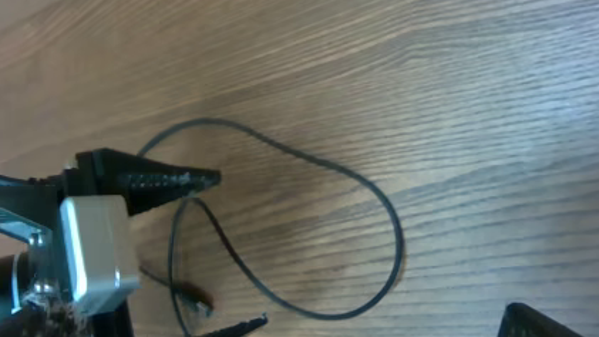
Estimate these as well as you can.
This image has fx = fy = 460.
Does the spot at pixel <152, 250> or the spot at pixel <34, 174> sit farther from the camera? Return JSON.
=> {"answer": "spot at pixel <34, 174>"}
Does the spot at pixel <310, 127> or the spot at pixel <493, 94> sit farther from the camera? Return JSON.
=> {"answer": "spot at pixel <310, 127>"}
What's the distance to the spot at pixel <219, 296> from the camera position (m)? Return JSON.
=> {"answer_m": 0.424}
